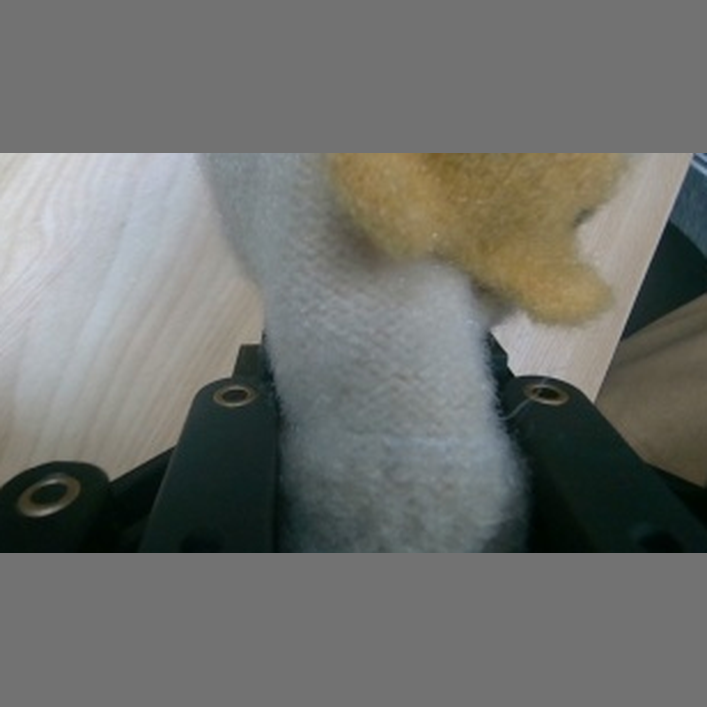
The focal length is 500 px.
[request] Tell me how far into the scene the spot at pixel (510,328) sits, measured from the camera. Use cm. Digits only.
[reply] 26.6
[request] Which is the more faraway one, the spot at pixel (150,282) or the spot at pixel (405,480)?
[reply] spot at pixel (150,282)
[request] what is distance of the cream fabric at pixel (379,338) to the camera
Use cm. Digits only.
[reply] 6.8
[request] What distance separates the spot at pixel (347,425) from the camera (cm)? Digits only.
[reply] 7.1
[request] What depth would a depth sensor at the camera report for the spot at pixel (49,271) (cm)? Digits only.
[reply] 21.8
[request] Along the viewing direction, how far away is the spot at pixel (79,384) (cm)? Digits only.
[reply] 21.5
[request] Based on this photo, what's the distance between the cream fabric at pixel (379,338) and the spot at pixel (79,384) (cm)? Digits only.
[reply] 19.3
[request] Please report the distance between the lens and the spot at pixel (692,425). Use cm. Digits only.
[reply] 29.2
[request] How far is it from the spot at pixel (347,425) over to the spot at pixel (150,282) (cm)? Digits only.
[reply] 18.8
